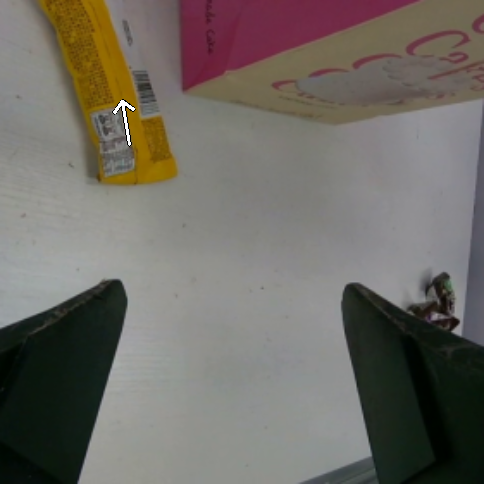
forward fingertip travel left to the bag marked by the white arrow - 15 cm
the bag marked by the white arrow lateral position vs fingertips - Left by 8 cm
